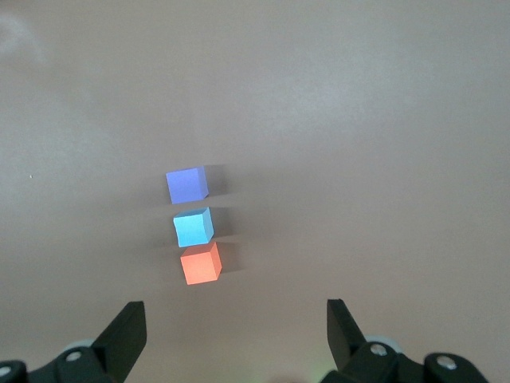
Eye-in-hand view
> What's the left-right and up-down distance between where the gripper is pointing and the blue block at <186, 183>?
[A] 0.115 m right, 0.030 m up [B] 0.115 m left, 0.030 m up [C] 0.115 m left, 0.030 m down [D] 0.115 m right, 0.030 m down
[B] 0.115 m left, 0.030 m up
> Let me know the depth of the blue block at <186, 183>.
[A] 0.573 m [B] 0.950 m
[A] 0.573 m
